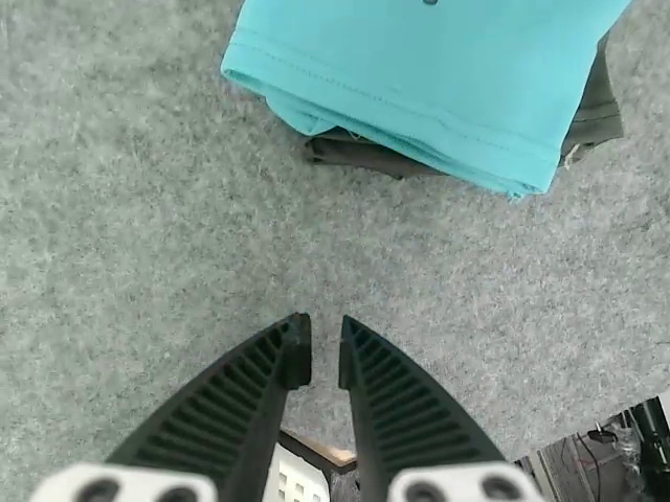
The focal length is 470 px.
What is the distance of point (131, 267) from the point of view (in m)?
0.236

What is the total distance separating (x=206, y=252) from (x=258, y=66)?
9.7cm

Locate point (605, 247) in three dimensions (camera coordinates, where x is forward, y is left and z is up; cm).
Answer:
(25.9, -14.2, 0.2)

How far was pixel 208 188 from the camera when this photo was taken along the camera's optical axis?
0.767 ft

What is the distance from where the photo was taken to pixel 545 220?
0.254 meters

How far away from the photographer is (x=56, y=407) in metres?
0.242

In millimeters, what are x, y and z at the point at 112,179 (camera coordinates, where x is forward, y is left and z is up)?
(229, 112, 35)

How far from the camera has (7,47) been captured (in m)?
0.217

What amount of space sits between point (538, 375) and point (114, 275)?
0.232 meters

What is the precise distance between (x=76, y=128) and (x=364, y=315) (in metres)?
0.168

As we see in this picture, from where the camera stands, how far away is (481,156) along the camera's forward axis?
0.604 ft

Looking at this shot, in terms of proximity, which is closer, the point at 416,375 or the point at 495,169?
the point at 416,375

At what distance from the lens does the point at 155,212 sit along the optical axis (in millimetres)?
233

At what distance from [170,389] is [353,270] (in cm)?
11.4

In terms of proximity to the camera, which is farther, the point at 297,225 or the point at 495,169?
the point at 297,225

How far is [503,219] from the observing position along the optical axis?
0.825 feet

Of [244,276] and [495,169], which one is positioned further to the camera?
[244,276]

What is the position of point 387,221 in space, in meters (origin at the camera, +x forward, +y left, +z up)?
(0.245, -0.022, 0.016)

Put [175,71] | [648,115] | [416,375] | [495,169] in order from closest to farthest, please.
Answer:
[416,375], [495,169], [175,71], [648,115]

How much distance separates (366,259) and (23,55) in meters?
0.189

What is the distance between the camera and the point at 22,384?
0.238m

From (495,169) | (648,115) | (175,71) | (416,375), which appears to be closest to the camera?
(416,375)

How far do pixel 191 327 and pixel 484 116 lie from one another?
172mm
